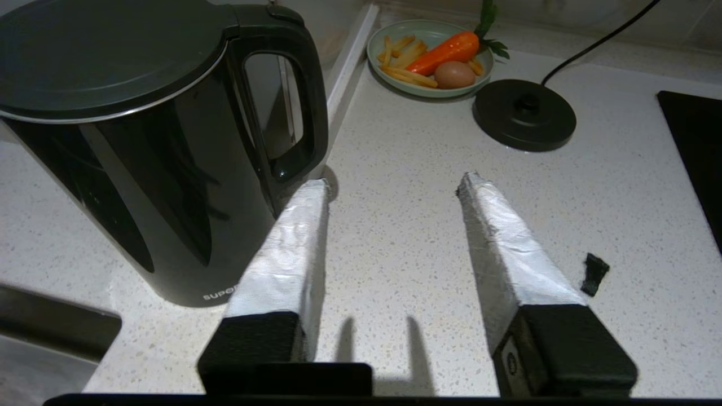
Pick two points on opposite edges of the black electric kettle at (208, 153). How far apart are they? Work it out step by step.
Actual span ~ 19.6 cm
Endpoints: (31, 153), (324, 153)
Apparent span = 324 - 31 = 293 px
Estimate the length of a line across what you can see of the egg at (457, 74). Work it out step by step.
Actual span ~ 5.5 cm
Endpoints: (435, 76), (474, 73)
Apparent span = sqrt((474 - 435)**2 + (76 - 73)**2) = 39 px
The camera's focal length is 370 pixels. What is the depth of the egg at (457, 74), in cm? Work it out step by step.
Depth = focal length * actual span / apparent span = 370 * 5.5 / 39 = 52.2 cm
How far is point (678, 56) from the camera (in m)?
0.59
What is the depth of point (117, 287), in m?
0.35
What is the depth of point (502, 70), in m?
0.59
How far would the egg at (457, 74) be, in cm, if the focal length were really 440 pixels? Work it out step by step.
Depth = focal length * actual span / apparent span = 440 * 5.5 / 39 = 62.1 cm
